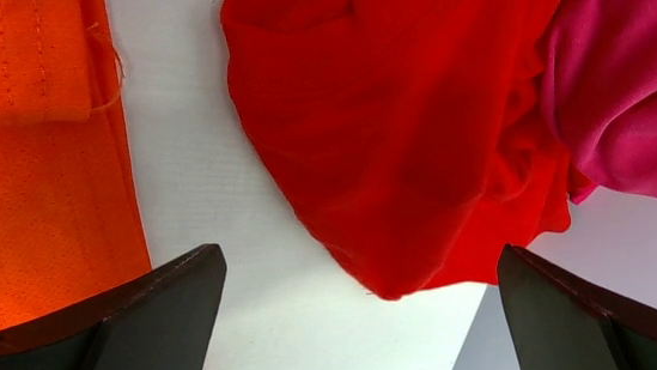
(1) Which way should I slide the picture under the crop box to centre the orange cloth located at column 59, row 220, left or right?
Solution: Right
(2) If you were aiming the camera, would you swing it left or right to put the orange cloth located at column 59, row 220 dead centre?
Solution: Left
